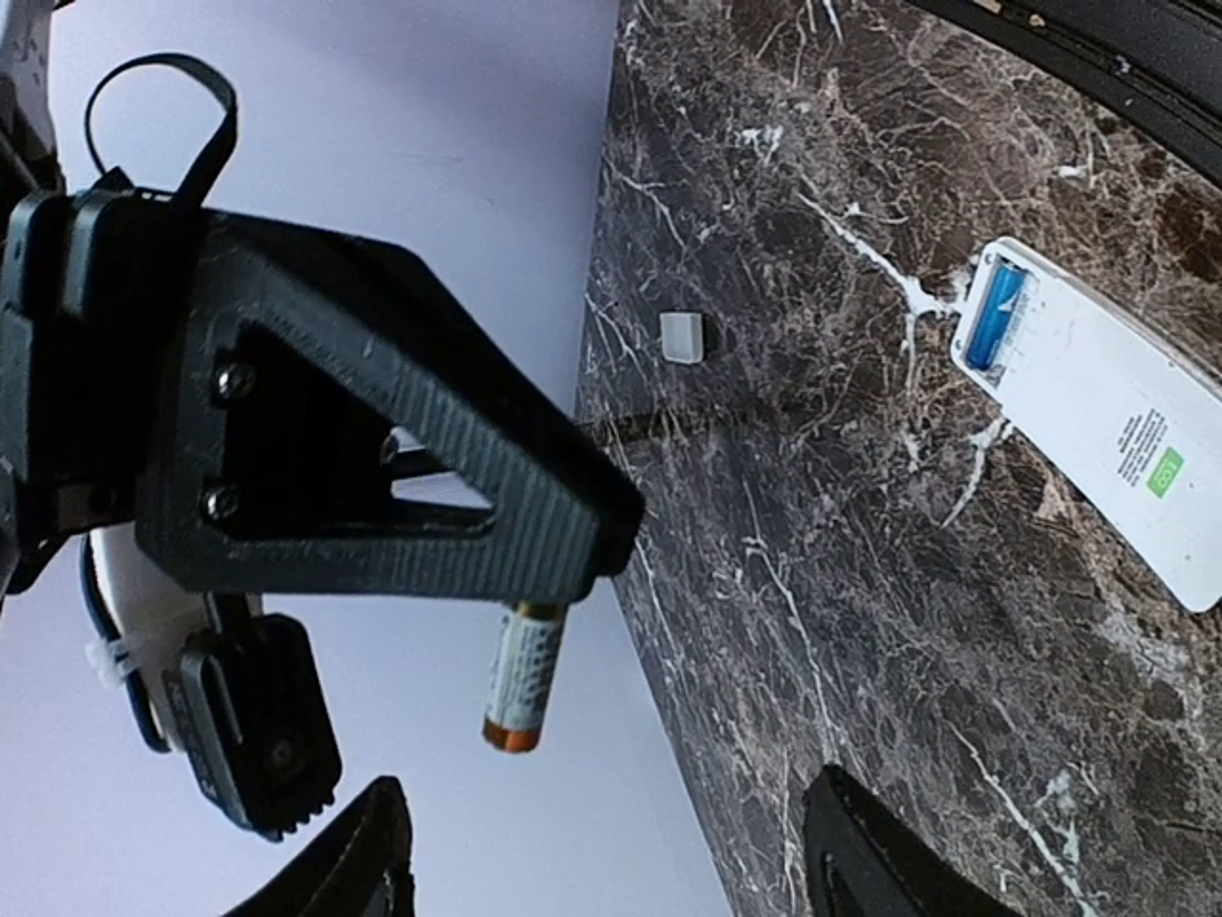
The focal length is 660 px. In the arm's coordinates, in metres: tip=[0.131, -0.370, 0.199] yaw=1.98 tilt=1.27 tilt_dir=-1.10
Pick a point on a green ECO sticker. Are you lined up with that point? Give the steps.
Green ECO sticker: at (1165, 476)
Spot straight below the gripper: (1198, 543)
Error right in the image ≈ -0.013 m
Error up in the image ≈ 0.020 m
Image right, in the arm's axes = (cos(yaw), sin(yaw)) = (cos(1.98), sin(1.98)) = (-0.398, 0.917)
Image up, in the arm's axes = (-sin(yaw), cos(yaw)) = (-0.917, -0.398)
Move = error right × image right + error up × image up = -0.013 × (-0.398, 0.917) + 0.020 × (-0.917, -0.398) = (-0.013, -0.020) m
New position = tip + move = (0.131, -0.370) + (-0.013, -0.020) = (0.118, -0.390) m
Distance to move = √((-0.013)² + (-0.020)²) = 0.024 m
Lined up (within 0.02 m)? 0.024 ≥ 0.02, so no
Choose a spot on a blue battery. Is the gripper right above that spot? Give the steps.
Blue battery: at (1007, 281)
Spot straight below the gripper: (1198, 543)
Error right in the image ≈ -0.094 m
Error up in the image ≈ 0.055 m
Image right, in the arm's axes = (cos(yaw), sin(yaw)) = (cos(1.98), sin(1.98)) = (-0.398, 0.917)
Image up, in the arm's axes = (-sin(yaw), cos(yaw)) = (-0.917, -0.398)
Move = error right × image right + error up × image up = -0.094 × (-0.398, 0.917) + 0.055 × (-0.917, -0.398) = (-0.013, -0.108) m
New position = tip + move = (0.131, -0.370) + (-0.013, -0.108) = (0.118, -0.478) m
Distance to move = √((-0.013)² + (-0.108)²) = 0.109 m
Lined up (within 0.02 m)? 0.109 ≥ 0.02, so no
